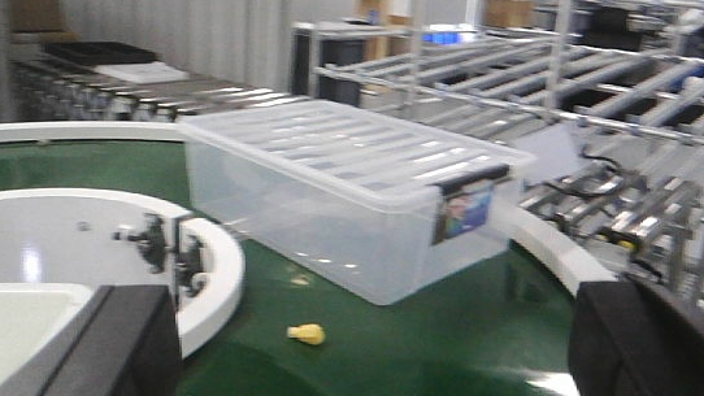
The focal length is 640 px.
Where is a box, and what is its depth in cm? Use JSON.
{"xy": [377, 200], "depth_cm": 86.3}
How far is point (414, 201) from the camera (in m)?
0.878
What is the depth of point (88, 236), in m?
1.192
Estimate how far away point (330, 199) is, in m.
0.939
